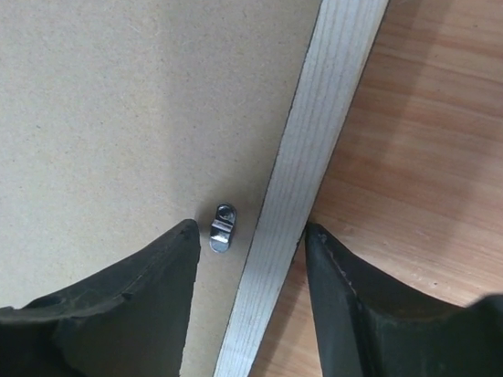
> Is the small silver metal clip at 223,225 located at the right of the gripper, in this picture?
no
